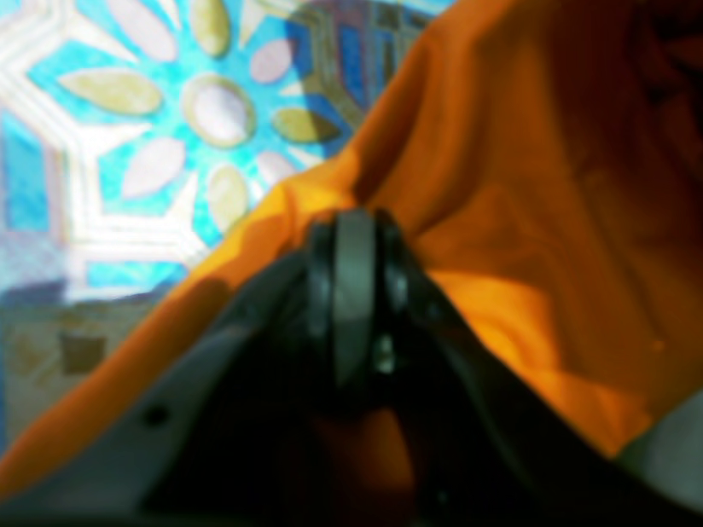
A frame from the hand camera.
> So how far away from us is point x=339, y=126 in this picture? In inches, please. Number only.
6.6
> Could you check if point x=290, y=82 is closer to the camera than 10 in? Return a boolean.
True
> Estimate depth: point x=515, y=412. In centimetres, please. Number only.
6.7
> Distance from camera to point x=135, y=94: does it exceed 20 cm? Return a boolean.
False
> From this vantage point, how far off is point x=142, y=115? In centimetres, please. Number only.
13.7
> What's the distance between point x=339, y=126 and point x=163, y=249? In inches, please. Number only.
2.9
